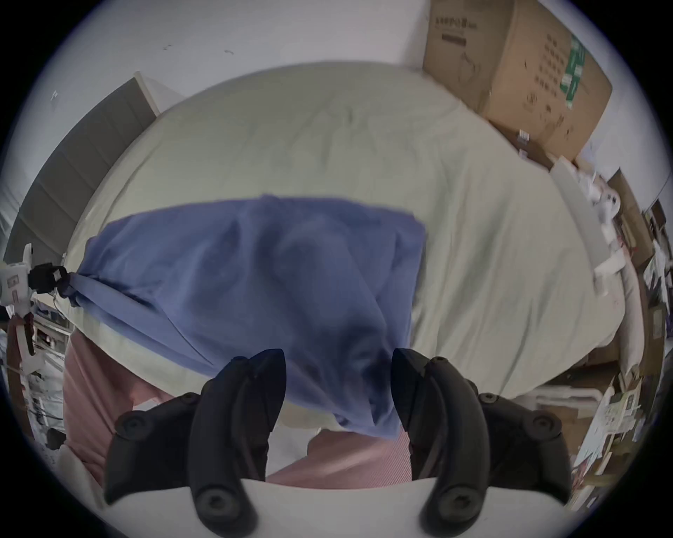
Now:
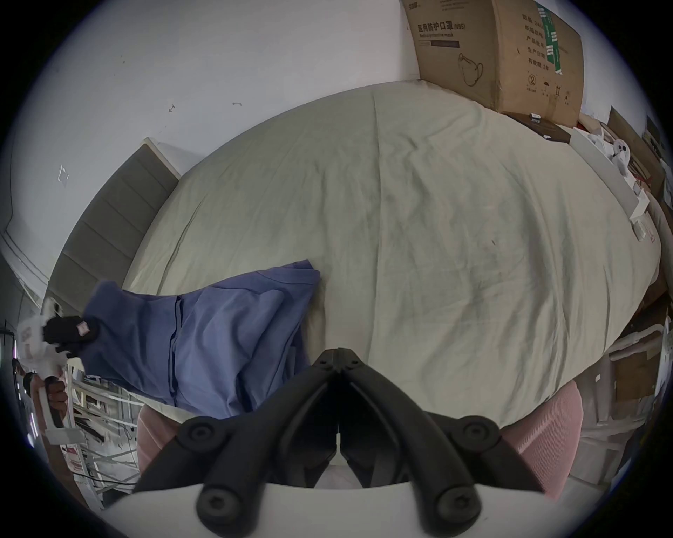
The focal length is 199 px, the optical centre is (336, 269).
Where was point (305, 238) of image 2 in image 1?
[213, 187]
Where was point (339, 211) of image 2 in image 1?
[248, 167]
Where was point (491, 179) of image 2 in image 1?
[416, 164]
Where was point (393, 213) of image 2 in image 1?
[289, 176]
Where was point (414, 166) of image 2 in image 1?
[339, 137]
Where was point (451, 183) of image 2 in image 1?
[366, 159]
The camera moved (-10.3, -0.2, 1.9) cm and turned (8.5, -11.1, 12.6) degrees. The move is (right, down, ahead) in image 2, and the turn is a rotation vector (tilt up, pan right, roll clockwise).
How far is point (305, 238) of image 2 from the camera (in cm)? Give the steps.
Same point in image 1: (213, 187)
Lens distortion: too large to triangulate
Depth ≈ 25.6 cm
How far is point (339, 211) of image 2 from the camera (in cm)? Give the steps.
Same point in image 1: (248, 167)
Lens distortion: too large to triangulate
Depth ≈ 26.2 cm
